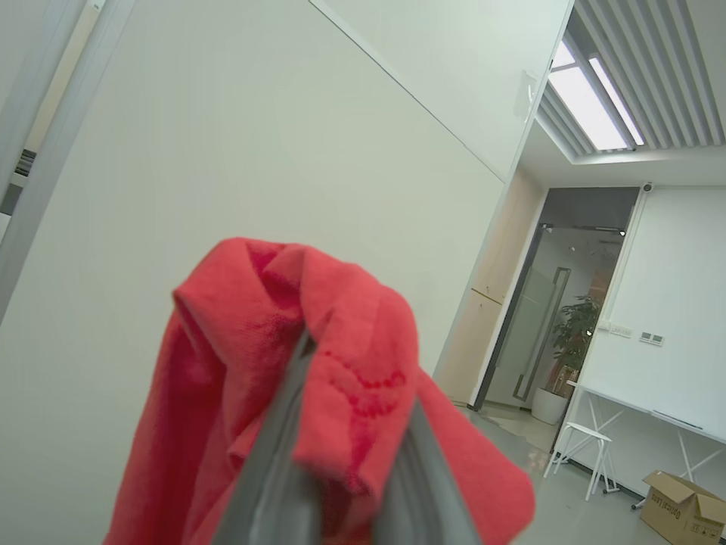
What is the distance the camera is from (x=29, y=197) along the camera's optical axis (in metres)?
0.472

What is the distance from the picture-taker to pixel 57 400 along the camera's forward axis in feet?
1.736

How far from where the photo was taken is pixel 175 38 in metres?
0.549

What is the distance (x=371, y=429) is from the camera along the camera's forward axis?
64 mm

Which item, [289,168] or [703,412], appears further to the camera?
[703,412]

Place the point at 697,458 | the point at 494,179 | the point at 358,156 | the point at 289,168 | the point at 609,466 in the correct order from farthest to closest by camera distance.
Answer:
the point at 609,466
the point at 697,458
the point at 494,179
the point at 358,156
the point at 289,168

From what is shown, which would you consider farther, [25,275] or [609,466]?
[609,466]

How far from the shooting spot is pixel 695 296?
275.8 centimetres

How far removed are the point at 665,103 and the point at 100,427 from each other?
139.12 inches

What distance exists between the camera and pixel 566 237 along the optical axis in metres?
4.213

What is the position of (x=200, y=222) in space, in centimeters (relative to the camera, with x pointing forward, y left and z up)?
(62.1, 28.4, 8.7)

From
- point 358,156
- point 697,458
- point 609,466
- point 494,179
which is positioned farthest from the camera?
point 609,466

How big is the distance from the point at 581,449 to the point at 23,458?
11.157 ft

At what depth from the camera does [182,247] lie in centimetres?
60.9

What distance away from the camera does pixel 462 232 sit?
3.518 ft

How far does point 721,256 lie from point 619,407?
51.76 inches

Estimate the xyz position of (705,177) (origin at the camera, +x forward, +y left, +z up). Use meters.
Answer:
(3.008, -2.655, 0.739)

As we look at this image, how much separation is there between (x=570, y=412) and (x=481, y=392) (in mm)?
945

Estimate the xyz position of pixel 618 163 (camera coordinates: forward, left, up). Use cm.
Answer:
(331.2, -218.2, 93.0)

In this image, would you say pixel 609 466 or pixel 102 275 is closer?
pixel 102 275

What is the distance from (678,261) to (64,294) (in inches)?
146.17

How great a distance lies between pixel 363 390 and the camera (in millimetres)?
69

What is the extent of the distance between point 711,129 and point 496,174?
2.614m
